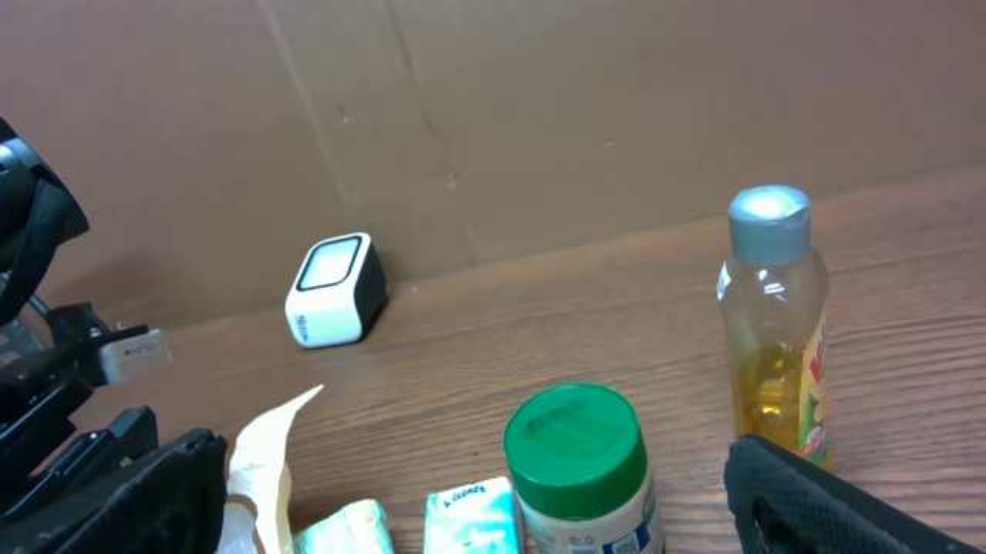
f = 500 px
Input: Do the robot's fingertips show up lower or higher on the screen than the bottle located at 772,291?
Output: Lower
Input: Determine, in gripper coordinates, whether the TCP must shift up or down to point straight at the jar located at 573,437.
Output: Down
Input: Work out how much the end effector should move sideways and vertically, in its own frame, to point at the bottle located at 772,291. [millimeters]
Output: Right: 121 mm, down: 23 mm
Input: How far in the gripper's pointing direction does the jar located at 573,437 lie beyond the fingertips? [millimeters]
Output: 109 mm
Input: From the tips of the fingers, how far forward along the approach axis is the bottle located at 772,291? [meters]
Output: 0.119 m
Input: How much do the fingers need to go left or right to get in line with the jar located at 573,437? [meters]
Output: Right: 0.039 m
